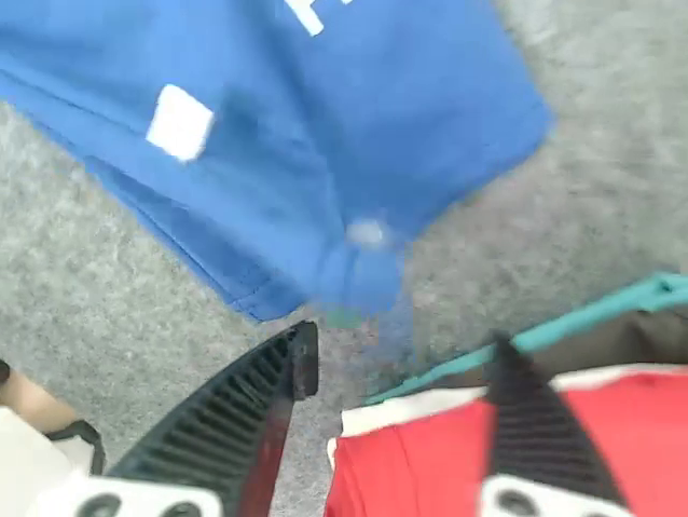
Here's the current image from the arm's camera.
Along the viewing direction, how far away is point x=204, y=432 (inches)?
4 inches
Point x=551, y=329 nearer to the lens than point x=652, y=381? (yes/no)
No
Can you tell me whether point x=629, y=407 or point x=464, y=344 is closer to the camera?
Point x=629, y=407
what is distance between point x=629, y=407 and point x=464, y=344
(in inches)
3 inches
What is the depth value of point x=122, y=467 (inches)?
3 inches
What distance separates point x=155, y=318 from the camera (inches)?
8 inches
